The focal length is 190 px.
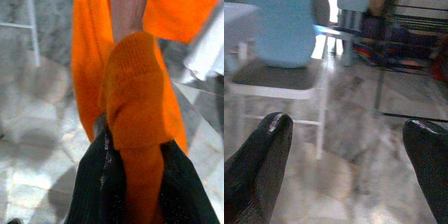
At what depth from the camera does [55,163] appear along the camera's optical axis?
0.753 meters

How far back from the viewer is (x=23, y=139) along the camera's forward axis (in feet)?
2.593

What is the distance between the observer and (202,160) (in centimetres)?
80.1

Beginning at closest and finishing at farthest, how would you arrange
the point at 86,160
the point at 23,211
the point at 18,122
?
the point at 86,160, the point at 23,211, the point at 18,122

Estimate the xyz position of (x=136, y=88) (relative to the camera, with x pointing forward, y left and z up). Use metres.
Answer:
(0.060, -0.008, 0.007)

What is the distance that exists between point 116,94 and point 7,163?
2.700 feet

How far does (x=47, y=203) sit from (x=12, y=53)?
74.1cm

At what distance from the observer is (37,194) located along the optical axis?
702 millimetres

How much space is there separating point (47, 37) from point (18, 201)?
0.806m

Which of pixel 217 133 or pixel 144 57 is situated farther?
pixel 217 133

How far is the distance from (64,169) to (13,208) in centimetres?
21.7

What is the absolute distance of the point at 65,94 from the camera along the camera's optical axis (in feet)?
2.886

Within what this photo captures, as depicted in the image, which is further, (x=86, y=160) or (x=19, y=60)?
(x=19, y=60)

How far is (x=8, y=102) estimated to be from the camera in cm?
86.0

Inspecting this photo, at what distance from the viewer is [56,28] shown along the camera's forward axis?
1.052 m

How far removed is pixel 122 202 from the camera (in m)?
0.059

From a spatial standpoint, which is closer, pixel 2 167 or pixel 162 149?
pixel 162 149

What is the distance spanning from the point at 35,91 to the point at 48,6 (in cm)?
59.5

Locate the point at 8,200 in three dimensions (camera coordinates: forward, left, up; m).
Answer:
(0.691, 0.379, -0.323)

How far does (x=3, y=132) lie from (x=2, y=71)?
0.313m

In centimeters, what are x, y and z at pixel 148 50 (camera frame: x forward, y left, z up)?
(6.5, -1.2, 2.1)

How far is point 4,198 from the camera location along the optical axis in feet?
2.272

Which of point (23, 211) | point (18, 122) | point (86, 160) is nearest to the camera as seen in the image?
point (86, 160)
